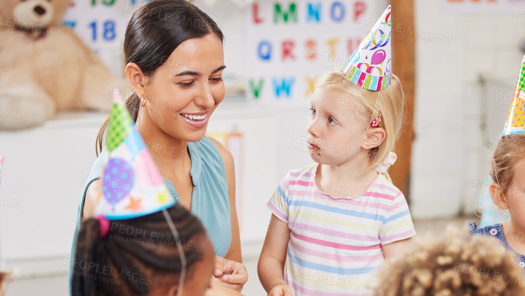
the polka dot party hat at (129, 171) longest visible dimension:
0.17 metres
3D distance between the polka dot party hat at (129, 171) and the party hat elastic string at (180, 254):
0.13 metres
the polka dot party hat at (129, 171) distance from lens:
1.37 metres
